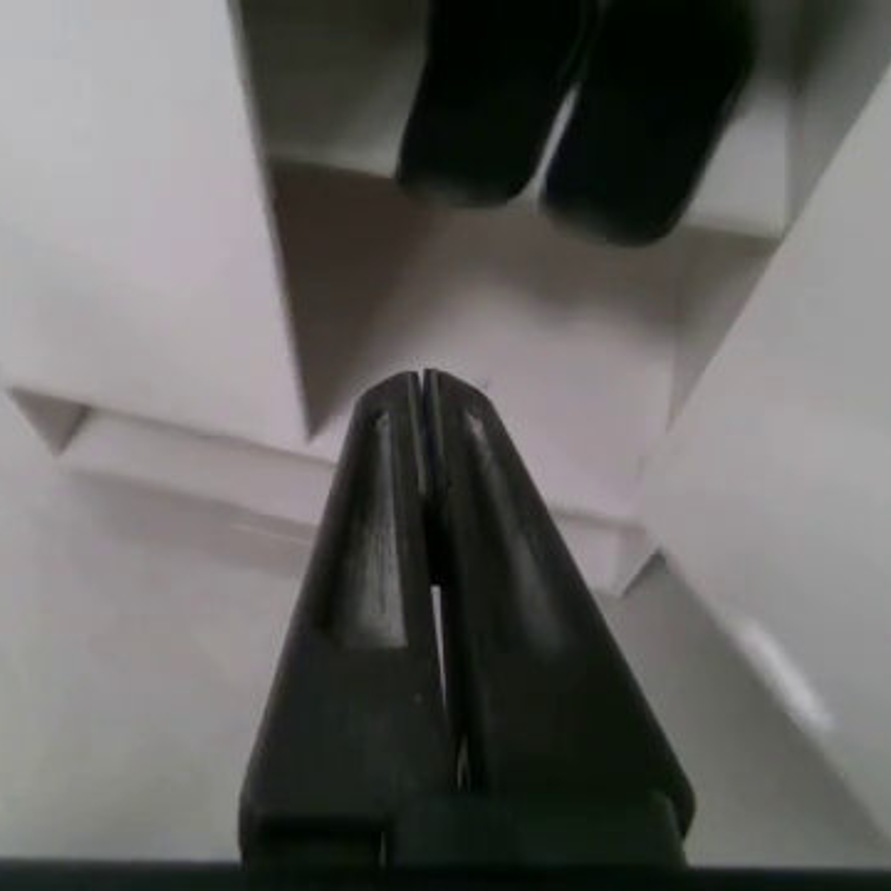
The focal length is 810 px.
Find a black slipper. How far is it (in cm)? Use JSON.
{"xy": [508, 45], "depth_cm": 50.2}
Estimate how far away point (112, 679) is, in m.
0.768
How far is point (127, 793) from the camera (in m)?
0.722
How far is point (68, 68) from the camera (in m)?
0.398
